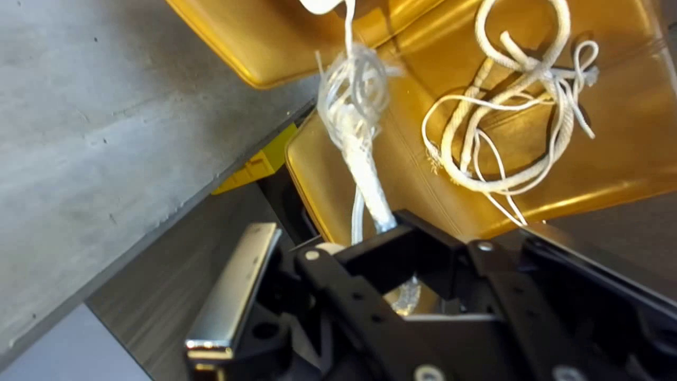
Operator: Distance between the surface at (445, 117) and the surface at (230, 112) please
Report lengths in m. Round it.
Robot: Going straight from the surface at (445, 117) to the surface at (230, 112) covers 0.40 m.
Operator: What's the length of the vector from the surface at (109, 88) to the surface at (455, 56), in m? Round it.
Robot: The estimated distance from the surface at (455, 56) to the surface at (109, 88) is 0.52 m.
Operator: The surface at (445, 117) vs the surface at (109, 88): is the first one farther from the camera?
Robot: Yes.
